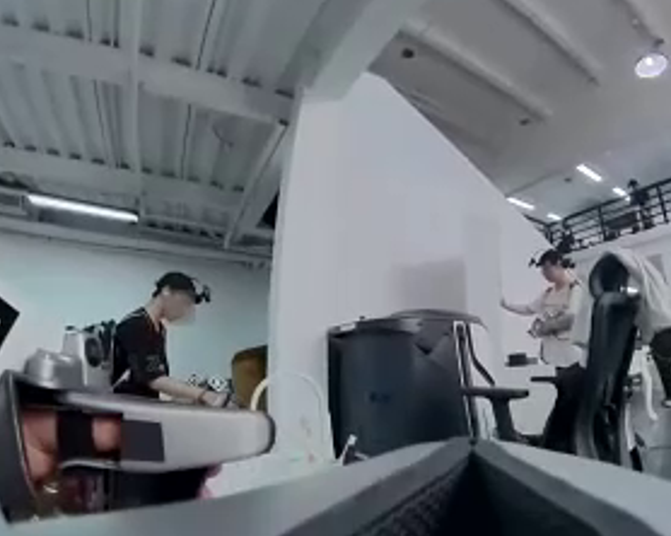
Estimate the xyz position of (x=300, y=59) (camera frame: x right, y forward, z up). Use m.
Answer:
(-0.280, 2.160, 1.273)

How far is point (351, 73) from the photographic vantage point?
6.177 ft

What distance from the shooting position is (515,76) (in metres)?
5.513

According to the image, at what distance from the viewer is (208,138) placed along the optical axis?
309.5 centimetres

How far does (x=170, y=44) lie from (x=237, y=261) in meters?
2.982

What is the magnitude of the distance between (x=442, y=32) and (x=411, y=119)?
110.52 inches

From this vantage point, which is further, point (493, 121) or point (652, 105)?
point (493, 121)

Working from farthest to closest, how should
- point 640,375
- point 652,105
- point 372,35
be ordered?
point 652,105 > point 640,375 > point 372,35

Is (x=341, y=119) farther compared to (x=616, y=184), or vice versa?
(x=616, y=184)

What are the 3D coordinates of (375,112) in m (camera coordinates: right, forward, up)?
(0.317, 3.347, 1.482)

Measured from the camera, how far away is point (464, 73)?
5.511 meters

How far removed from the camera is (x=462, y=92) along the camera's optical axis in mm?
5954

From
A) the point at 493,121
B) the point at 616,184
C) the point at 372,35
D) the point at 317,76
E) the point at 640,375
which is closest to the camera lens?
the point at 372,35

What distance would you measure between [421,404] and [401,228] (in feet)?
6.302

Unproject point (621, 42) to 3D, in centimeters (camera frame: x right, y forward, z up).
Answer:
(441.2, 413.7, 391.3)

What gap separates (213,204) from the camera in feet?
13.090

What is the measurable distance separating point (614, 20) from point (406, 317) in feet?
20.088

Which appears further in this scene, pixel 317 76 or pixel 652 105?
pixel 652 105

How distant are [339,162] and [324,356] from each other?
3.417 ft

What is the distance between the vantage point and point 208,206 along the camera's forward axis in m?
4.000

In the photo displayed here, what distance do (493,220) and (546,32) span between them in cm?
438.2

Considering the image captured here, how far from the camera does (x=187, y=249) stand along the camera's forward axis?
15.422ft

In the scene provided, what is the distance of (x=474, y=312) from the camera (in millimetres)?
2340
